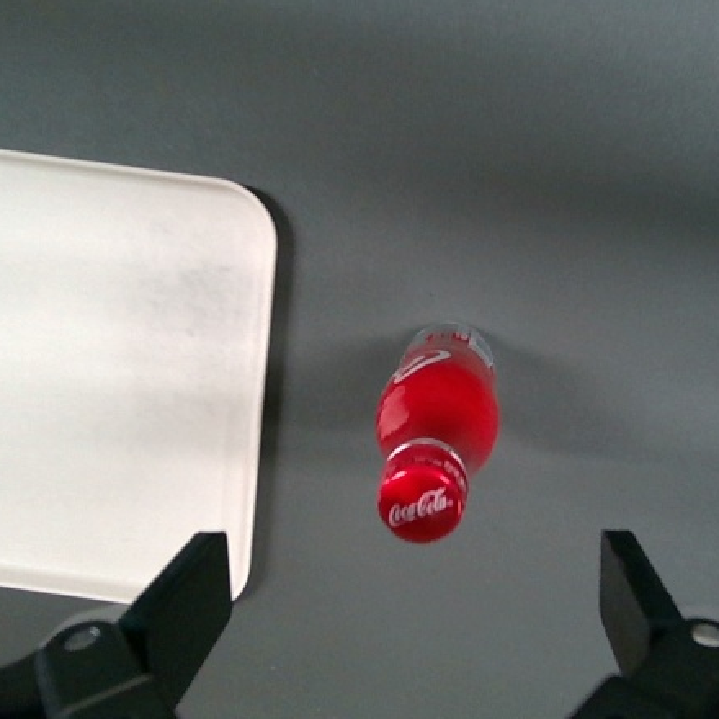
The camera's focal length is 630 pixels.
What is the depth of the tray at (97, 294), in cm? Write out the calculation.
True span ~ 27.1 cm
Edge pixels: (63, 593), (99, 163)
Span in pixels = sqrt((99 - 63)**2 + (593 - 163)**2) = 432 px
Depth = focal length * true span / span in pixels = 630 * 27.1 / 432 = 39.5 cm
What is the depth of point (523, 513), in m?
0.386
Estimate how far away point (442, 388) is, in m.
0.248
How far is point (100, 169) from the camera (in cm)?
35.6
